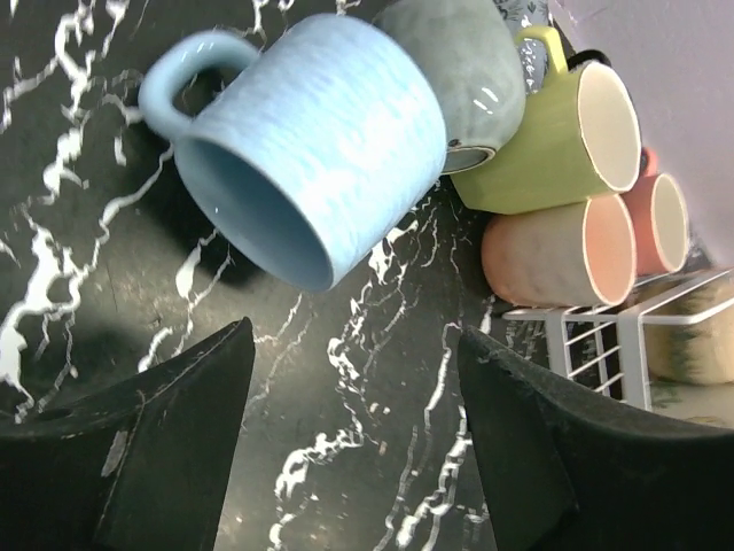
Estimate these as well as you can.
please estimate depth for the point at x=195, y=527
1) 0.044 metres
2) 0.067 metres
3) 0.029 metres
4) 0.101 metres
4
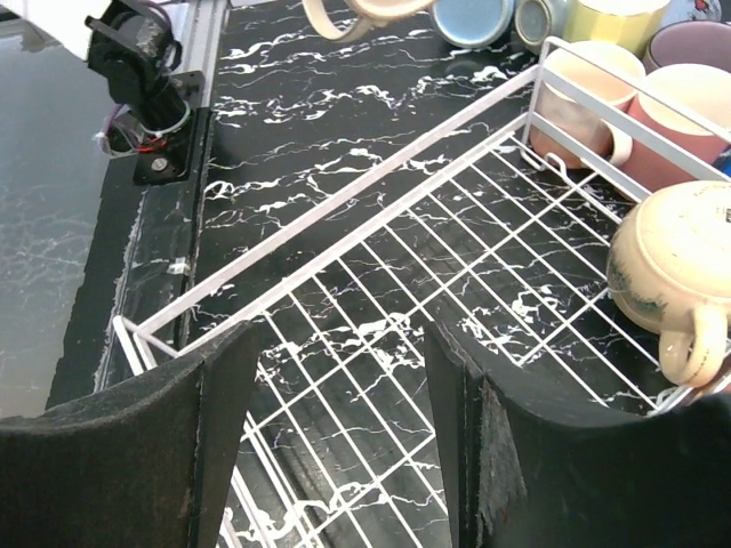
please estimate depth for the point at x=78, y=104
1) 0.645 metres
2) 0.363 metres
1
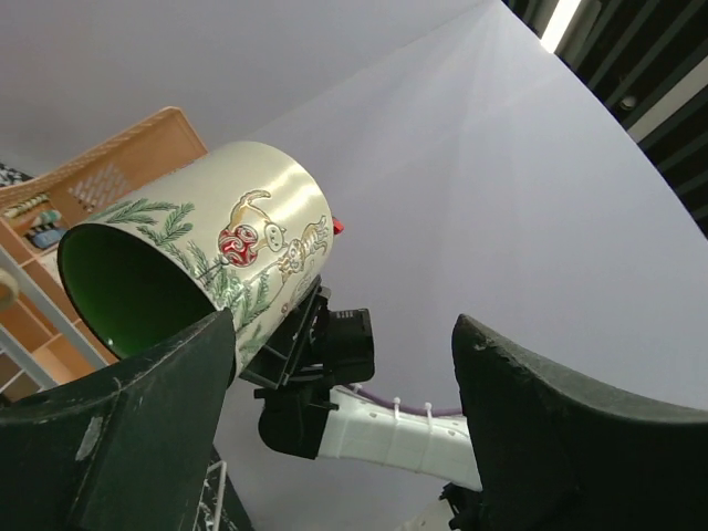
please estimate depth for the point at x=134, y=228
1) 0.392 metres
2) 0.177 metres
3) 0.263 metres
2
